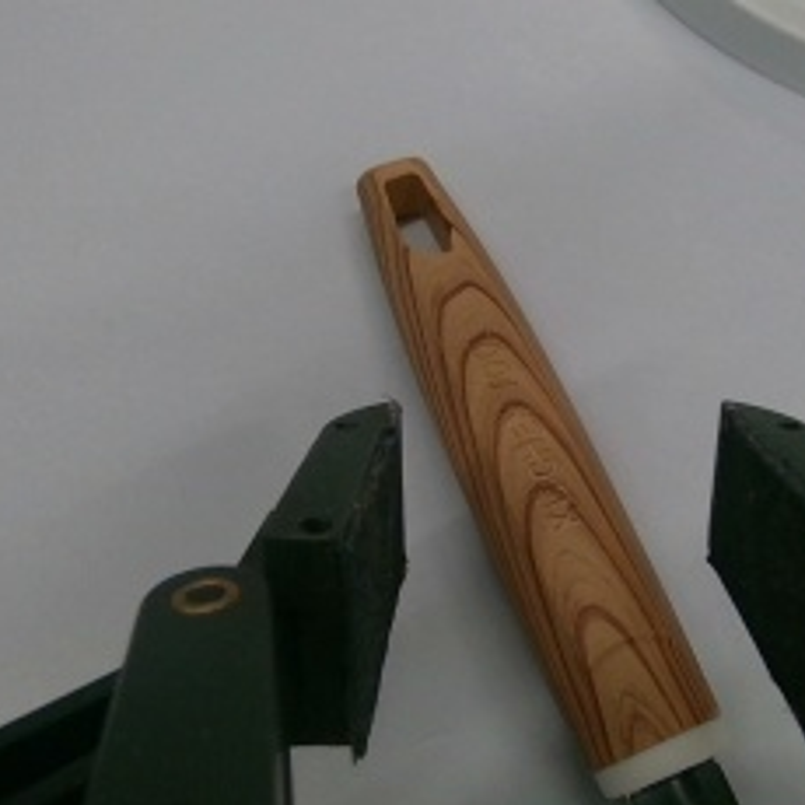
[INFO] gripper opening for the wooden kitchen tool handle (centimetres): 2.0
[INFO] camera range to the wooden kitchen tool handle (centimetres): 10.1
